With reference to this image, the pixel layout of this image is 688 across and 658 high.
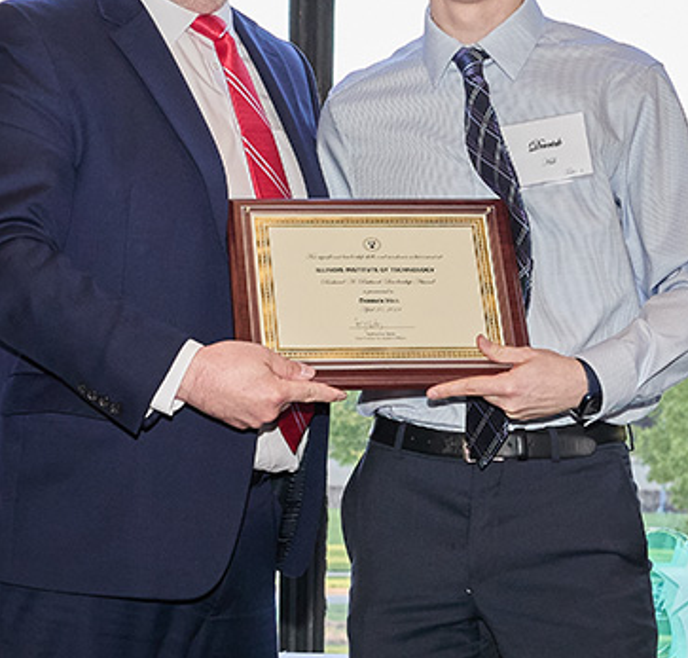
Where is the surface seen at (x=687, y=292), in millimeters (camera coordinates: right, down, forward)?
(440, -45, 1943)

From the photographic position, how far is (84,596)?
194 centimetres

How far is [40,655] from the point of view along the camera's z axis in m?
1.94

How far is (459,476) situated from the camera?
192 cm

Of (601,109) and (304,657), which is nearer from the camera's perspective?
(601,109)

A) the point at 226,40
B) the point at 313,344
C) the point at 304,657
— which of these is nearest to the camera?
the point at 313,344

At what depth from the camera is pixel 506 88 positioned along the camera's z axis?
205 cm

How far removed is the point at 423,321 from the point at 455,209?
0.50 feet

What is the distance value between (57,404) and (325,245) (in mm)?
407

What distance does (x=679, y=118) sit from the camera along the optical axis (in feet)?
6.57

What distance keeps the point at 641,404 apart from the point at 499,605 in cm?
32

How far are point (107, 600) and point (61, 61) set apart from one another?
708mm

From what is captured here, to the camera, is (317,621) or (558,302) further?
(317,621)

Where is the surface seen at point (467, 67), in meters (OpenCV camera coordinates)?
(0.16, -0.35, 2.04)

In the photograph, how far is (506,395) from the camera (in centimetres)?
182

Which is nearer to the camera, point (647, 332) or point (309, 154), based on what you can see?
point (647, 332)

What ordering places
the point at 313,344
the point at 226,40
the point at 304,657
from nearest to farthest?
the point at 313,344
the point at 226,40
the point at 304,657

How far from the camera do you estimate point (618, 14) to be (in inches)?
124

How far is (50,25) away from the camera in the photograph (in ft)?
6.75

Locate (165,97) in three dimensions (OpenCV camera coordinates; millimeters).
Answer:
(-237, -305, 2045)

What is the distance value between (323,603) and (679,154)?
55.3 inches

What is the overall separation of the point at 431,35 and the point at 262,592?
0.81m

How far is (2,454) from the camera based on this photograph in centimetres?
198
